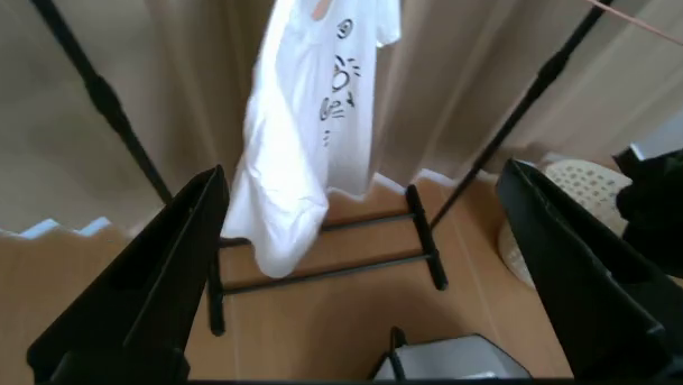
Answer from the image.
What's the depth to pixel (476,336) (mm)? 950 millimeters from the camera.
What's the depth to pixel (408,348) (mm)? 915 millimeters from the camera.
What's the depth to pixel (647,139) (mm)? 1449 millimeters from the camera.
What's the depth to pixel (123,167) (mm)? 989 millimeters from the camera.
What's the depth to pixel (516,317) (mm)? 1220 millimeters from the camera.
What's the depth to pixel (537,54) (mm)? 893 millimeters from the camera.
